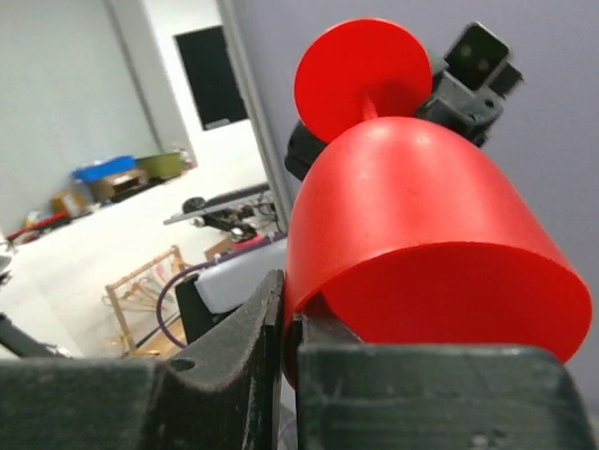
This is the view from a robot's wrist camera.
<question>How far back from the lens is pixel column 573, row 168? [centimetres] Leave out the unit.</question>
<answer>56.4</answer>
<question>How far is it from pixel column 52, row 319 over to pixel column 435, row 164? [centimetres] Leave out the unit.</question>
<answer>250.6</answer>
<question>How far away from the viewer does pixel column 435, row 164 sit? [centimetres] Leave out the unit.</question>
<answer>12.3</answer>
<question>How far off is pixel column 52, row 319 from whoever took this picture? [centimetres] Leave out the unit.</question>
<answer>223.0</answer>
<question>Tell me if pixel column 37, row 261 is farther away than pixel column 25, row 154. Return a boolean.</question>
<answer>false</answer>
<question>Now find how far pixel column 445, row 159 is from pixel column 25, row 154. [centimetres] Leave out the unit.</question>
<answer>316.9</answer>
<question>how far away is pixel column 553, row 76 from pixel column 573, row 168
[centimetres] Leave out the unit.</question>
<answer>12.1</answer>
